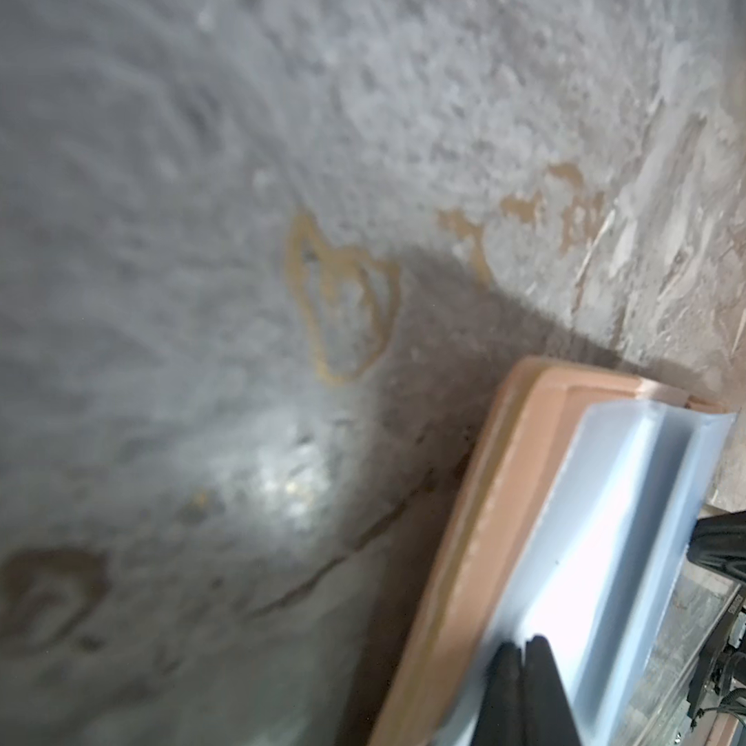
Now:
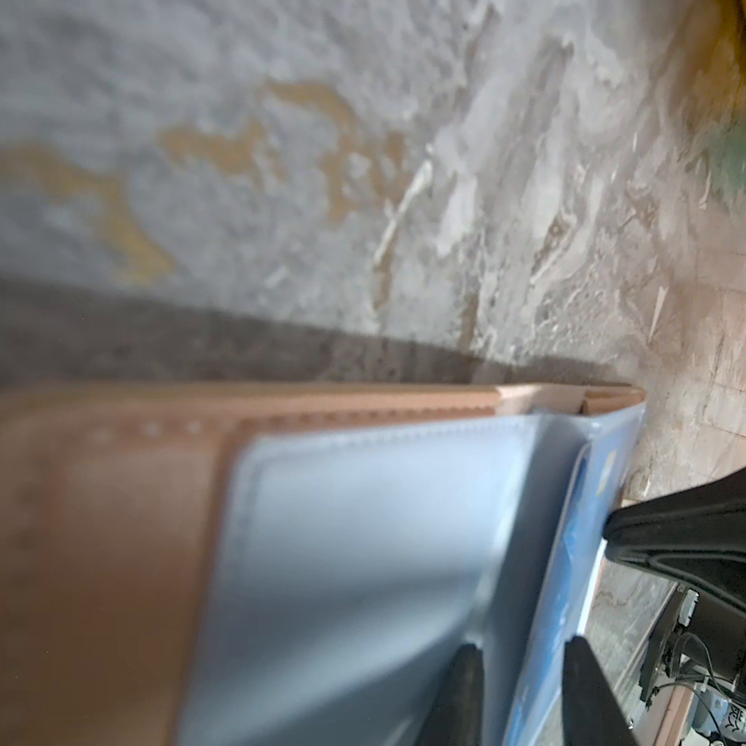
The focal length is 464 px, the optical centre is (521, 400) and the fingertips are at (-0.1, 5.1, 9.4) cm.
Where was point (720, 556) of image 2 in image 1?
out of view
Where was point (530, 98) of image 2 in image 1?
[675, 160]
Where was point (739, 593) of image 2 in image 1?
out of view
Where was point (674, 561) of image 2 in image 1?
out of view
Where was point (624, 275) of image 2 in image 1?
[719, 297]
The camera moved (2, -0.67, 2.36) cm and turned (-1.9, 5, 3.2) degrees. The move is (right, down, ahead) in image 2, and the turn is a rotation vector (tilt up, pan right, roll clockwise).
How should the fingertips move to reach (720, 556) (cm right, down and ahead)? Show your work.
Match in image 1: out of view, so can't triangulate
Estimated depth ~ 13.4 cm
Right of the camera ~ 5.8 cm
Down from the camera ~ 4.2 cm
Offset = (right, down, depth) - fingertips = (5.8, 4.2, 13.4) - (-0.1, 5.1, 9.4) = (5.9, -0.9, 4.0) cm
Would the fingertips close on that exact spot? no
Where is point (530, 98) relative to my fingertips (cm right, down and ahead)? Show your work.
Match in image 1: (675, 160)
Lens distortion: small
With the camera's turn undone = (675, 160) rotated by (1.9, -5, -3.2) degrees = (620, 139)
Disparity in x = 620 - 530 = 90 px
Pixels from centre = 620 - 521 = 99 px
Depth = (focal length * move right - pixels from centre * move ahead) / disparity = (464 * 2 - 99 * 2.36) / 90 = (928 - 233.64) / 90 = 694.36 / 90 = 7.7 cm
Right of the camera ~ 0.2 cm
Down from the camera ~ -4.7 cm
Offset = (right, down, depth) - fingertips = (0.2, -4.7, 7.7) - (-0.1, 5.1, 9.4) = (0.3, -9.8, -1.7) cm
Would the fingertips close on that exact spot? no
